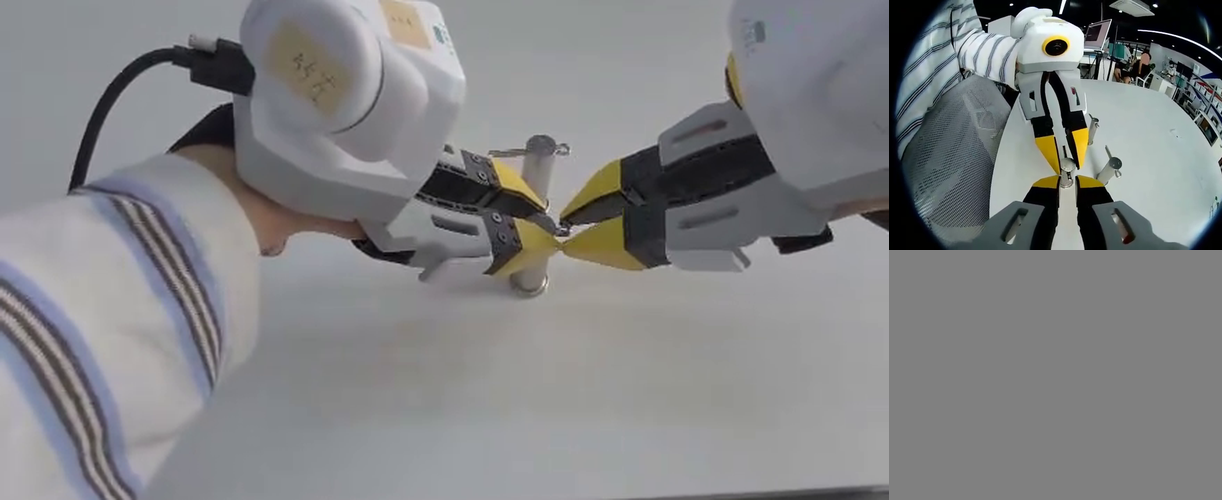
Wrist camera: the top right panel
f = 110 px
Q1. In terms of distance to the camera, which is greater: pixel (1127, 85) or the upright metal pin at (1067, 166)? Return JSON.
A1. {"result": "pixel (1127, 85)"}

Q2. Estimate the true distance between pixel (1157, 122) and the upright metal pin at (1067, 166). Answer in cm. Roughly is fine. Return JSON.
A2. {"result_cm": 41}

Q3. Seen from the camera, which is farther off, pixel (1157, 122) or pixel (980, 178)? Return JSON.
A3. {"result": "pixel (1157, 122)"}

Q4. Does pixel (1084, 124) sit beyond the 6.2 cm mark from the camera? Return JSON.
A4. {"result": true}

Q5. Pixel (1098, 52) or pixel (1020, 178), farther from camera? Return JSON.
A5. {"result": "pixel (1098, 52)"}

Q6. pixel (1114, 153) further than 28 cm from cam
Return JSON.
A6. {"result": false}

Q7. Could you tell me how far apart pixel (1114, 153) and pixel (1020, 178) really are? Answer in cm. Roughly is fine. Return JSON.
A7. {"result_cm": 19}

